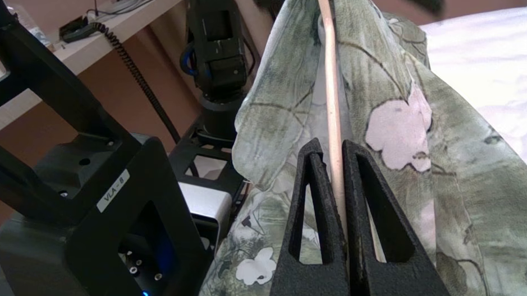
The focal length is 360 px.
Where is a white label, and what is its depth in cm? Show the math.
Location: (113, 191)
Opposite edges: (98, 210), (128, 172)
Size in pixels = √((128 - 98)² + (210 - 172)²) = 48 px
Actual size ≈ 3.7 cm
Distance = focal length × actual size / size in pixels = 360 × 3.7 / 48 = 27.8 cm
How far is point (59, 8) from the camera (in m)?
1.249
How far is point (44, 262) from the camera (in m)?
0.252
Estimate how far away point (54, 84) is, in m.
0.269
